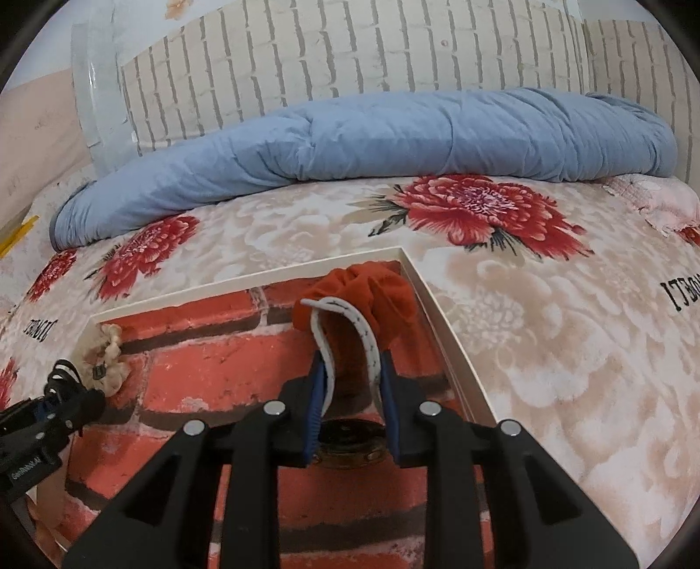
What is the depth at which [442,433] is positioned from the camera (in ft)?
0.216

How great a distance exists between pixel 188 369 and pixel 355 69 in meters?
0.874

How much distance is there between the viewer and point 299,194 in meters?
0.423

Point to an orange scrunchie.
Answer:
(376,289)

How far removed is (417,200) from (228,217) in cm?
29.6

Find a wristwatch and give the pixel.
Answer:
(350, 447)

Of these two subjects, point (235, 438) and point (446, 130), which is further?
point (446, 130)

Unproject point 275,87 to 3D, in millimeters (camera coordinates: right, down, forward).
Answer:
(-239, -636, 661)

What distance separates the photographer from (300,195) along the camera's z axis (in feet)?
1.377

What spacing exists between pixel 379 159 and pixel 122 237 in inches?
24.09

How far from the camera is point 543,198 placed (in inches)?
13.11

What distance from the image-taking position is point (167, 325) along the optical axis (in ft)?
0.683

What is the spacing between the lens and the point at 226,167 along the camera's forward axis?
0.429 meters

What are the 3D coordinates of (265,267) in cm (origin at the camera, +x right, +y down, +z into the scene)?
(-8.7, -2.0, 26.5)

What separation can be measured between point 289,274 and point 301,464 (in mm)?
157

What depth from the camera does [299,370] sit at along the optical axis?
0.167 metres

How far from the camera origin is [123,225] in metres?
0.469

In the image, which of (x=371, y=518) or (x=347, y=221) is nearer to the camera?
(x=371, y=518)

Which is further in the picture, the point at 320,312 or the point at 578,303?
the point at 578,303
